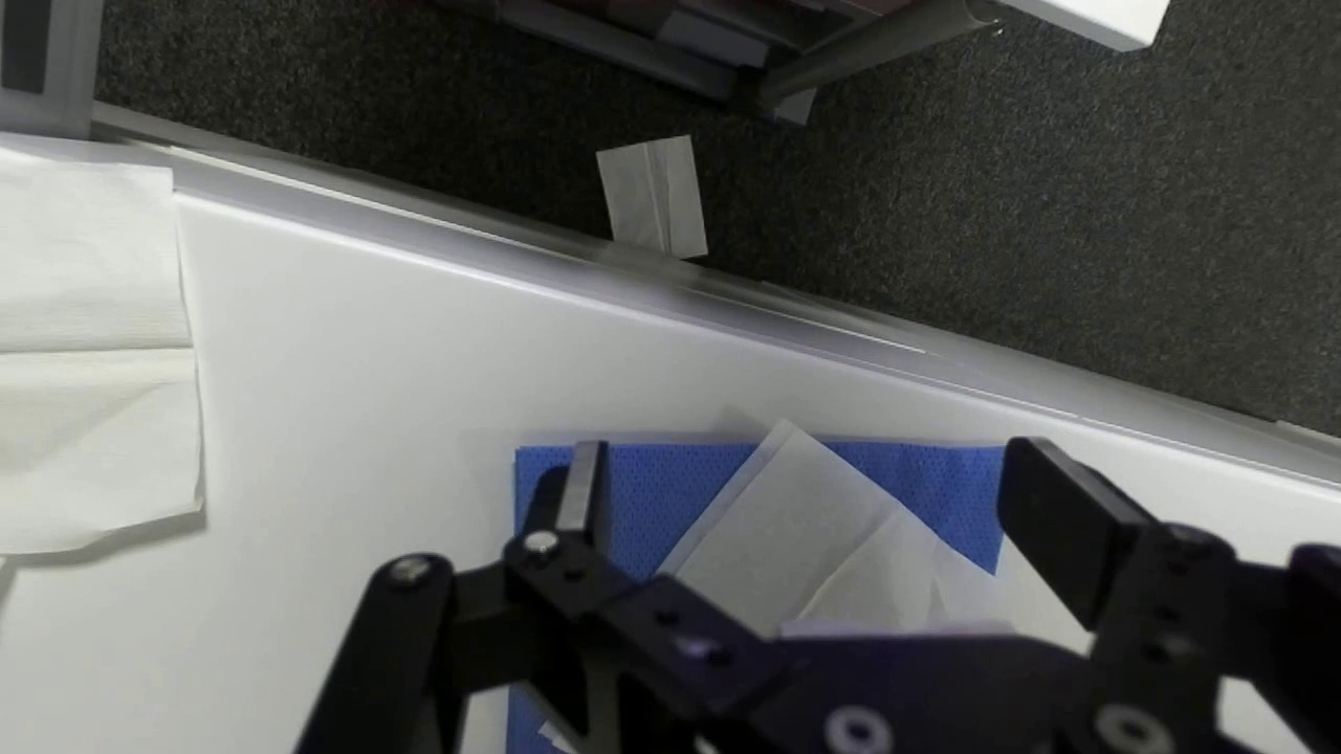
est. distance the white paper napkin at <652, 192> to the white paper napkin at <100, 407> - 97 centimetres.
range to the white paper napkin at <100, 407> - 29 centimetres.
